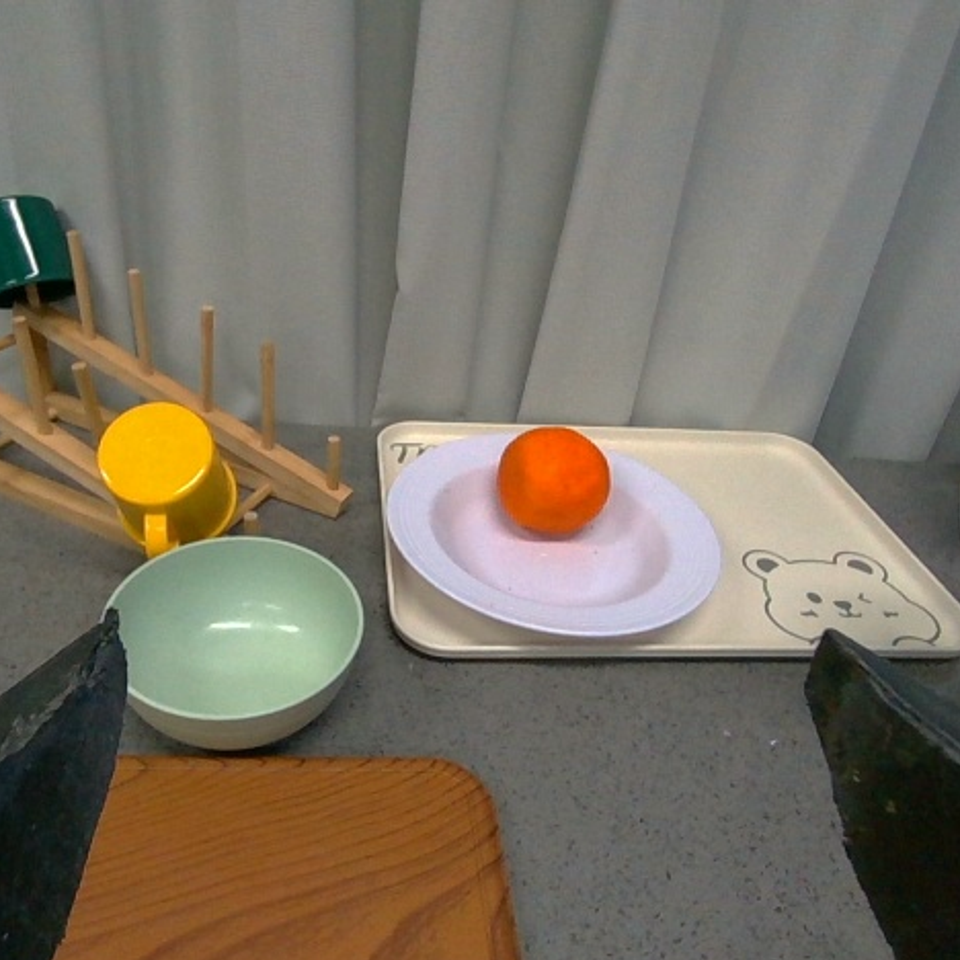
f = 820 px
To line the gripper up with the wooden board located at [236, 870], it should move three inches to the left and ten inches down.
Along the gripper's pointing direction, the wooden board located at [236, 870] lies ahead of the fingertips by six inches.
